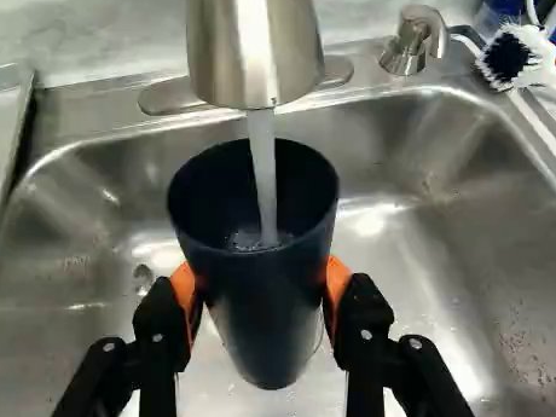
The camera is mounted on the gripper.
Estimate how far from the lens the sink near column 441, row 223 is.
The sink near column 441, row 223 sits about 0.439 m away.
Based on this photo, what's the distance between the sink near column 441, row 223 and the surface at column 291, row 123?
Around 0.269 m.
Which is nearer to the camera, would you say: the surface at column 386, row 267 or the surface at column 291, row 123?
That's the surface at column 291, row 123.
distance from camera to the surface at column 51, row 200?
0.311 m or so.
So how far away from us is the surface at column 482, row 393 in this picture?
It's about 0.368 m away.
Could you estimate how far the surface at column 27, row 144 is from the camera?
Somewhere near 0.313 m.
